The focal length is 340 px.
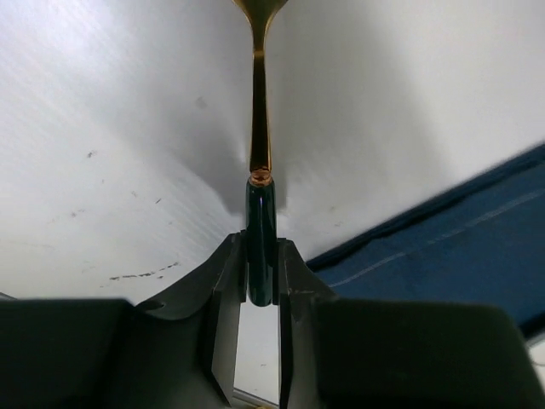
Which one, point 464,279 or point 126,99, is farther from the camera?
point 464,279

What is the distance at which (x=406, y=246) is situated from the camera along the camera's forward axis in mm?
179

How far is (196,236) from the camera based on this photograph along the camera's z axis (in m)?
0.166

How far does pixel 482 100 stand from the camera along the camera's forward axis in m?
0.129

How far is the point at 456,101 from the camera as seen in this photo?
129 millimetres

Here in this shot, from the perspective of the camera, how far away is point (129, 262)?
175 millimetres

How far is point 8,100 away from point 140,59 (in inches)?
1.96

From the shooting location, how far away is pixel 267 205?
0.425ft

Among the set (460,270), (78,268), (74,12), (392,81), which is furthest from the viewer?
(460,270)

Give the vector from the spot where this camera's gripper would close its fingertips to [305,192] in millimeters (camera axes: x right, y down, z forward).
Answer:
(21, -23, 4)

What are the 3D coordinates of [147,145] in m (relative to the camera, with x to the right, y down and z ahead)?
(-0.049, -0.024, 0.131)

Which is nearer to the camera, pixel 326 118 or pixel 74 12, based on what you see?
pixel 74 12

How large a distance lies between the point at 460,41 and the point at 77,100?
5.33 inches

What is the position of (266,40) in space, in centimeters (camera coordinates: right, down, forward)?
(-0.2, -5.5, 10.9)

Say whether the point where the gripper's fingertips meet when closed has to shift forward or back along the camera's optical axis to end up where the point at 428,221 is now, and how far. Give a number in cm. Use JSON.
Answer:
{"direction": "forward", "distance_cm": 1.9}

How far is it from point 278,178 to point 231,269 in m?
0.055

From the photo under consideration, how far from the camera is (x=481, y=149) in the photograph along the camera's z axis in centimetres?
14.4

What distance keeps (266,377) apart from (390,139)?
0.126 metres

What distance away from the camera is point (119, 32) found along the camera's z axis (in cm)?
10.4

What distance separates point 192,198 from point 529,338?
255 mm

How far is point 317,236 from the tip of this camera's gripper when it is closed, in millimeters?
37

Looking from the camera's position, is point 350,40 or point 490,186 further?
point 490,186

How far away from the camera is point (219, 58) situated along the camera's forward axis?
112 millimetres

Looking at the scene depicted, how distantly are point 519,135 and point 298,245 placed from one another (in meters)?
0.110

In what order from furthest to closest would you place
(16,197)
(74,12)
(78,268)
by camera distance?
1. (78,268)
2. (16,197)
3. (74,12)

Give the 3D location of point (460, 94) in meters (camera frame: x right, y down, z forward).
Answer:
(0.072, -0.043, 0.127)

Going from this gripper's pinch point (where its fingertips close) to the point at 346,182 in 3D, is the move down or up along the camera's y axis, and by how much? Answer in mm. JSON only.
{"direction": "up", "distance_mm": 28}
